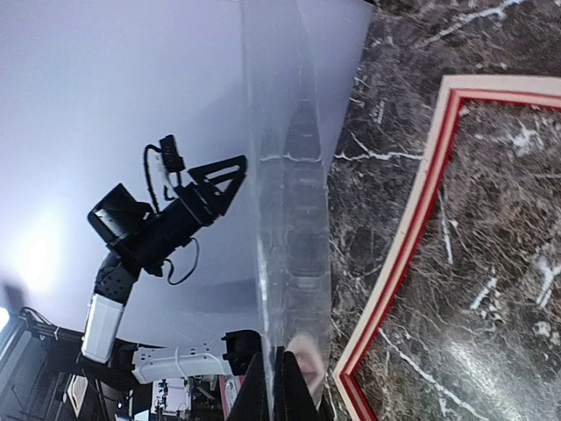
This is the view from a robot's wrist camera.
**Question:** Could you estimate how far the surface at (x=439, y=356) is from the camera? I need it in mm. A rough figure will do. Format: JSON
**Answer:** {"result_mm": 251}

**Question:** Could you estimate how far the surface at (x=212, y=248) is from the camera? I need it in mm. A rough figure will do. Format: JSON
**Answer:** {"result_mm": 664}

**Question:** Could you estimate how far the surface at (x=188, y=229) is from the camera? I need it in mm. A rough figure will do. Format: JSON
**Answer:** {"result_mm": 401}

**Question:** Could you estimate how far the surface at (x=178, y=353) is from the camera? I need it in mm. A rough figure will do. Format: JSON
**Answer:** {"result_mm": 511}

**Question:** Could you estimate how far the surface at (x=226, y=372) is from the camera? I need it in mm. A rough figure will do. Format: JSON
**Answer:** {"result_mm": 507}

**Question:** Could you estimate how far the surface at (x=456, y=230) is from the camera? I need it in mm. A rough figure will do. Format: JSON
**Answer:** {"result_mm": 270}

